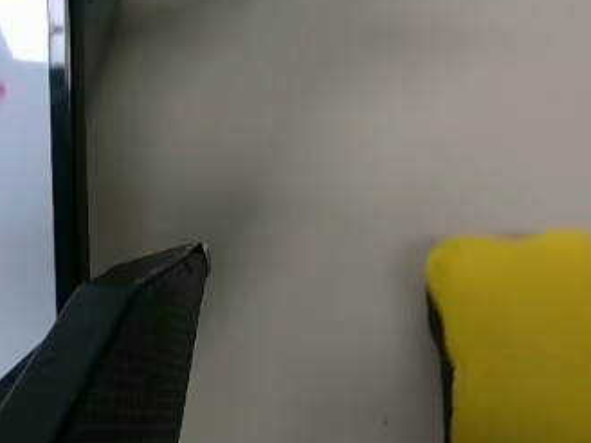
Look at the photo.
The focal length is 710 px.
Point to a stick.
not found

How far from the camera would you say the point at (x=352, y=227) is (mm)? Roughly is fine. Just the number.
173

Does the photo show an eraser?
yes

